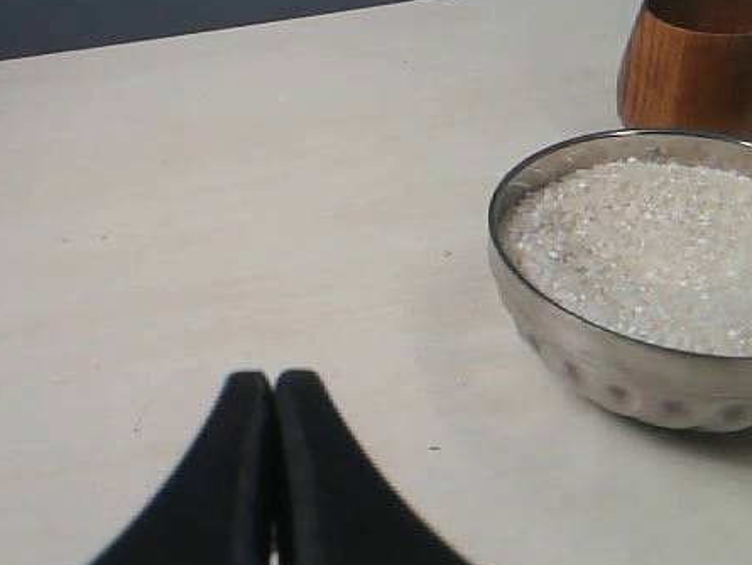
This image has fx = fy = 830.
the rice lateral displacement from the jaws = Right: 15.8 centimeters
the wooden cup separation from fingertips = 36.8 centimeters
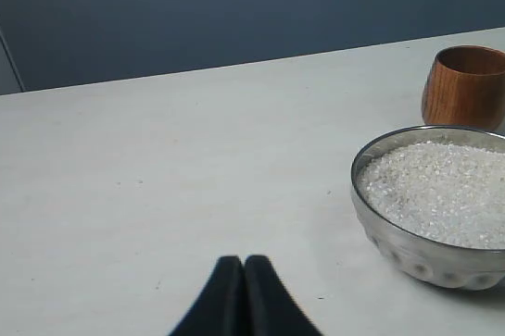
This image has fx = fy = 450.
the bowl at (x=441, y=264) lateral displacement from the jaws = Right: 11.8 centimeters
the wooden cup separation from fingertips = 36.9 centimeters
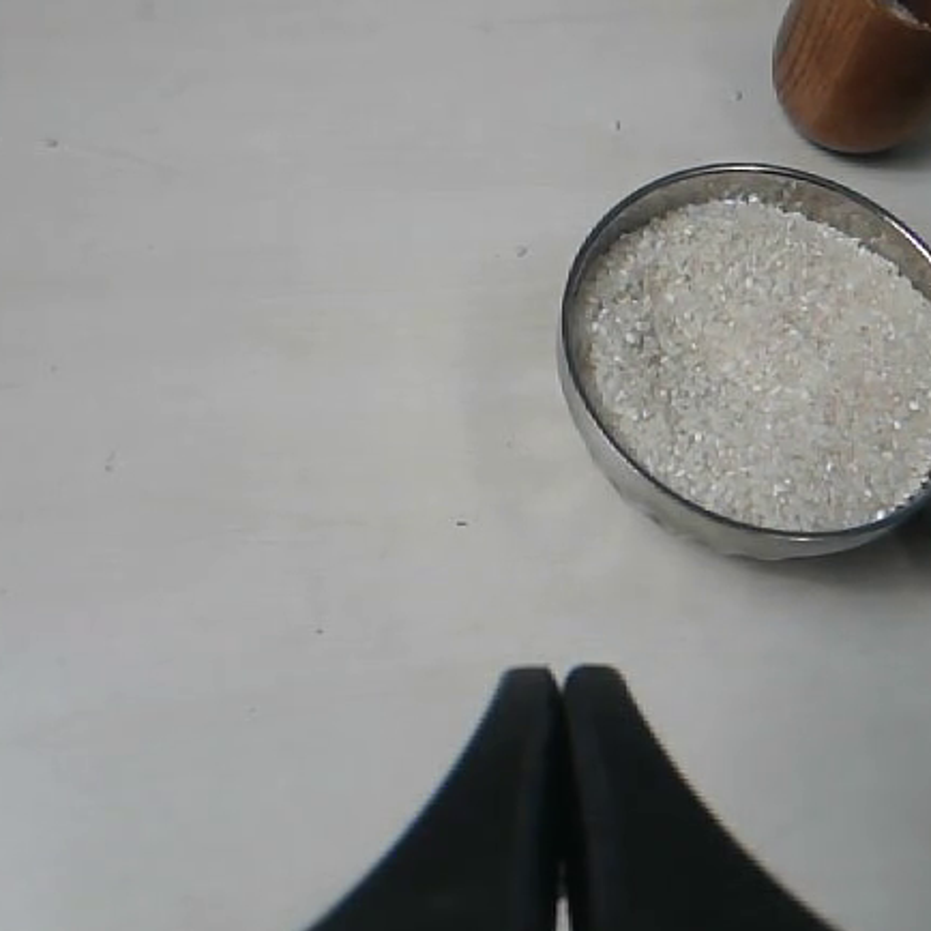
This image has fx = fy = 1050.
the steel bowl at (x=824, y=202) lateral displacement from the jaws = Right: 9.5 centimeters
the wooden cup separation from fingertips = 35.9 centimeters
